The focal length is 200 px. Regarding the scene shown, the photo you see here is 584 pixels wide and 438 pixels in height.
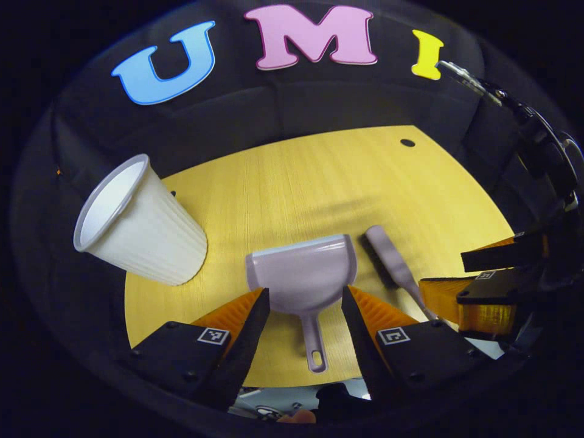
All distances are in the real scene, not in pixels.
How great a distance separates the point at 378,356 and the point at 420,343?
0.069ft

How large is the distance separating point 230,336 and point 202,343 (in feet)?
0.06

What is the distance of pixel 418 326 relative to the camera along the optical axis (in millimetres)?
64

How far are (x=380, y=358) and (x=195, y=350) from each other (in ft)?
0.25

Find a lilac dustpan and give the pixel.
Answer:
[304,277]

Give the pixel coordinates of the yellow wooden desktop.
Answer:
(309, 182)

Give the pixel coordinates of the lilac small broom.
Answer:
[395,264]

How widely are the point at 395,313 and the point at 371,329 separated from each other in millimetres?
24

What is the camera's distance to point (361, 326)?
85 millimetres

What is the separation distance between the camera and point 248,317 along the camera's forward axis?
0.325 feet

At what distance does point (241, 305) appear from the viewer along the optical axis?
11.1cm

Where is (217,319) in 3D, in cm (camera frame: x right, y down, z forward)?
(-4.4, 6.6, 9.2)

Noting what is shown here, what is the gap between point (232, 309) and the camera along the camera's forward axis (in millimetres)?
106

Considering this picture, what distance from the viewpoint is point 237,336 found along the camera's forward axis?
7.8 cm

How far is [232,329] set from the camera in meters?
0.08

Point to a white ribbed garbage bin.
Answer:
(139, 225)

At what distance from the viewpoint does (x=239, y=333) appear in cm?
8.1

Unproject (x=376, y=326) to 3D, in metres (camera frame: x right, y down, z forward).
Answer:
(0.043, 0.064, 0.079)
